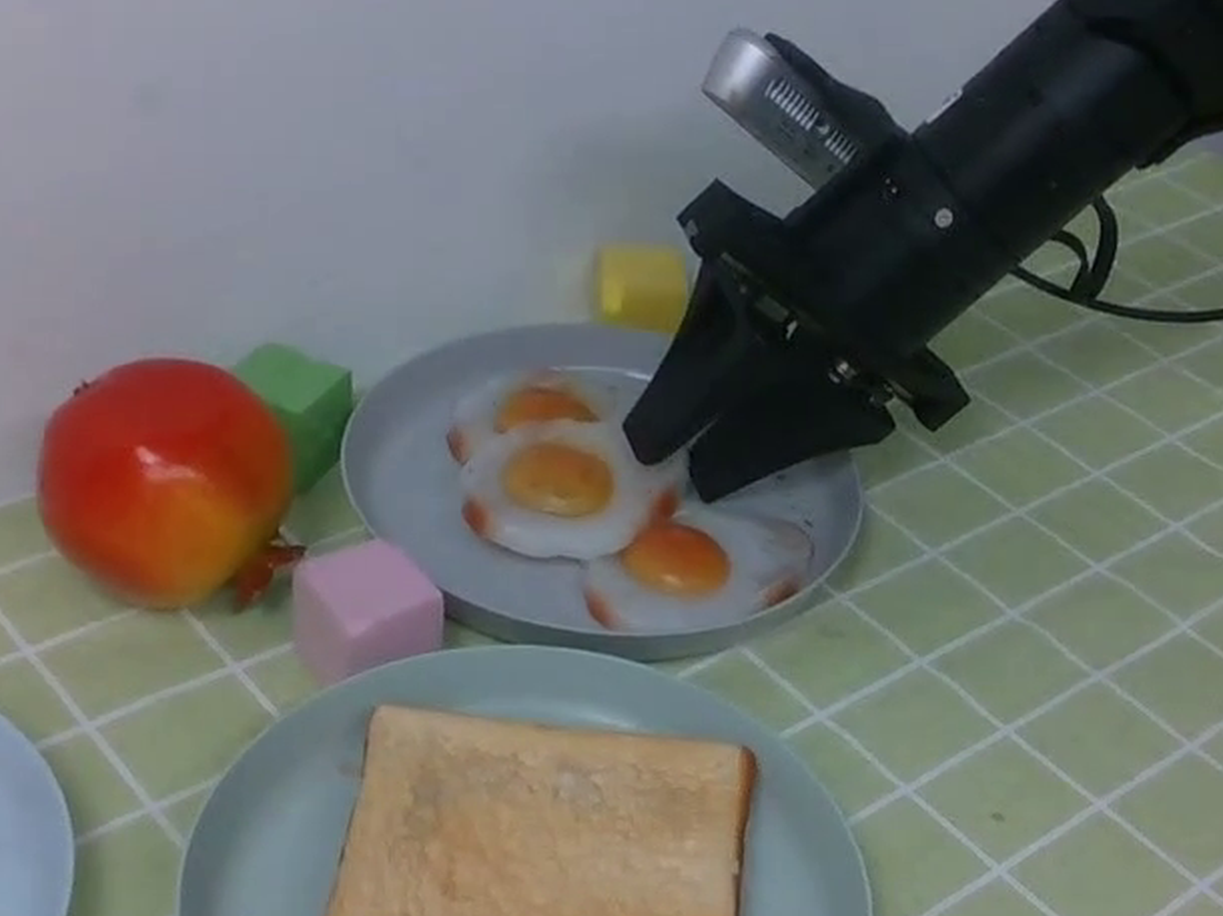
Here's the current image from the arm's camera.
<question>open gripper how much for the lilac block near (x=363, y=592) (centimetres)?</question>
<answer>4.5</answer>
